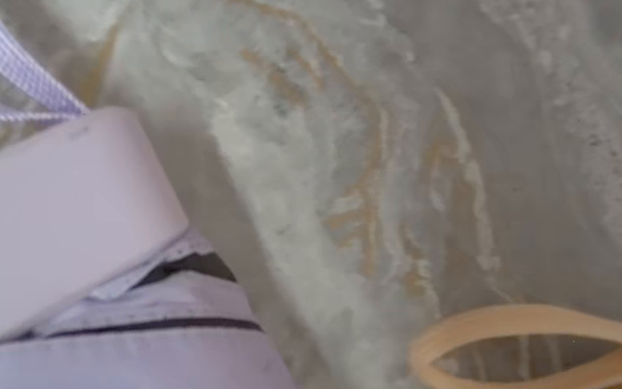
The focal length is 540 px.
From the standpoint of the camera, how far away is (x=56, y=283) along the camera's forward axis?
6.7 cm

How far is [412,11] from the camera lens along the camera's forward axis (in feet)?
0.449

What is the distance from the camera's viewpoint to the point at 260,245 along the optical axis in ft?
0.380

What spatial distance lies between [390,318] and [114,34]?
0.083 metres

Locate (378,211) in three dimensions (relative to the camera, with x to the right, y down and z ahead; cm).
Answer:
(1.4, 0.4, 12.8)

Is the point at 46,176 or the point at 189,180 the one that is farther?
the point at 189,180

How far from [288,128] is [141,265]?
5.6 cm

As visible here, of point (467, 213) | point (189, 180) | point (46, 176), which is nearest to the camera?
point (46, 176)

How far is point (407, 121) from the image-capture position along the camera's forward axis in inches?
5.26

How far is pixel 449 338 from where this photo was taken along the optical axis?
4.75 inches

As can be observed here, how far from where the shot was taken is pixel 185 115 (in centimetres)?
11.2

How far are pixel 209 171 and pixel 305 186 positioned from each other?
22 millimetres

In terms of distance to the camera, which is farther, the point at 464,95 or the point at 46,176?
the point at 464,95

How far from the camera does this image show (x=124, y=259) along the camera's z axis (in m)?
0.071

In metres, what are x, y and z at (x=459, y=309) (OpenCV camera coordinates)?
(0.033, 0.026, 0.134)

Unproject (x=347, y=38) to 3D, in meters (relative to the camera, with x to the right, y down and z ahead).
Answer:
(0.006, -0.032, 0.129)

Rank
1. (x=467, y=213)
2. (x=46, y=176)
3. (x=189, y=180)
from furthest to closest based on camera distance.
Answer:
(x=467, y=213), (x=189, y=180), (x=46, y=176)

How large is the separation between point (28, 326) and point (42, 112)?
0.160 ft

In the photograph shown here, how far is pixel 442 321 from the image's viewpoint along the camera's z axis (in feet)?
0.428

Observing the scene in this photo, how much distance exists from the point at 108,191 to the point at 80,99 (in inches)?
1.55

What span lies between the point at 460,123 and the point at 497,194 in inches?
0.72

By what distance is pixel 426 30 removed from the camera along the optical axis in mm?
138

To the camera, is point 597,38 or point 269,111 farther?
point 597,38
